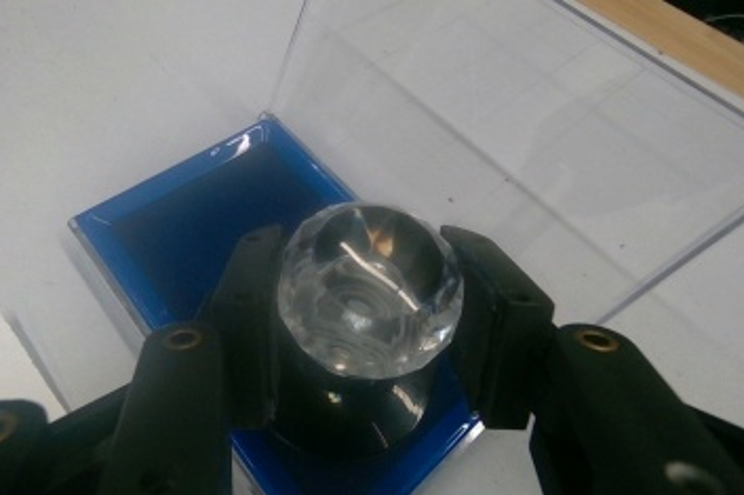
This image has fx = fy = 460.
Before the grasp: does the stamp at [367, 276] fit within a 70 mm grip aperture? yes
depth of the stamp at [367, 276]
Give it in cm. about 8.6 cm
